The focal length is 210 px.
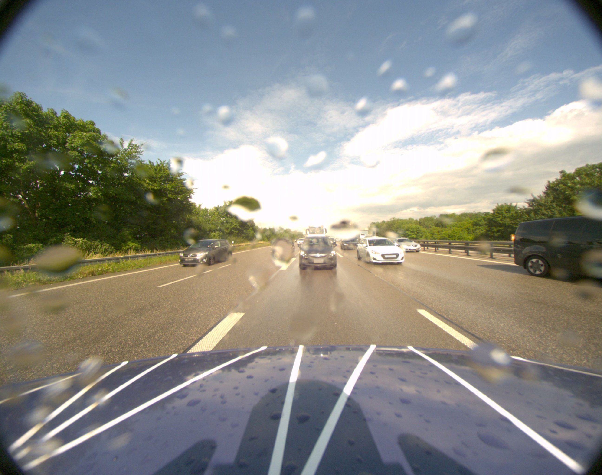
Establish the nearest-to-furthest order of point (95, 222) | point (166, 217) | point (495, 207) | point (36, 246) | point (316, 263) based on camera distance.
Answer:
point (316, 263), point (36, 246), point (95, 222), point (166, 217), point (495, 207)

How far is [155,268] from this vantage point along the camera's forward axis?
1303cm

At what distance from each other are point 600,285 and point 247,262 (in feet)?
49.5

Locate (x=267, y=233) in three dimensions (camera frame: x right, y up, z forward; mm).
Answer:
(-9371, 1646, 57093)

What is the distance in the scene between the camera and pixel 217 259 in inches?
532

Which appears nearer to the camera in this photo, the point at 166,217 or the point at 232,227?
the point at 166,217

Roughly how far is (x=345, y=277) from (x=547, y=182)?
162ft

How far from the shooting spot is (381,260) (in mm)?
11303

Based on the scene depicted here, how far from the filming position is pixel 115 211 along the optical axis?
53.3 feet

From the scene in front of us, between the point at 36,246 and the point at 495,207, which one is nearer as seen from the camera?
the point at 36,246

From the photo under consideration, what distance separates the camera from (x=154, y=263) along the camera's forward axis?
13.9m

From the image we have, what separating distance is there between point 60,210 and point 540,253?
920 inches

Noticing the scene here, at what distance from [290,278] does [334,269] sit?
2675 mm

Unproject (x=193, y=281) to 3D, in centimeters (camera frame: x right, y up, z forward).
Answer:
(-432, -167, 843)

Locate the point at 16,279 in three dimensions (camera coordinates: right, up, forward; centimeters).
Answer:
(-1043, -146, 773)

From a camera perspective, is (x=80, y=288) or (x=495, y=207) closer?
(x=80, y=288)

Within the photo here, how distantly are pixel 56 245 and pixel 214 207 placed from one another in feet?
78.5

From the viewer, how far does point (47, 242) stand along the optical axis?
11862 millimetres

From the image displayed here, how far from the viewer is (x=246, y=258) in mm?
17693

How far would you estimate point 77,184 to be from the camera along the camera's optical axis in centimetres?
1210

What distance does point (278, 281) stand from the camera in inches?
316

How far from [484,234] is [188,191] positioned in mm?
58407

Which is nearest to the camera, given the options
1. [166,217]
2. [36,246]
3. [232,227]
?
[36,246]
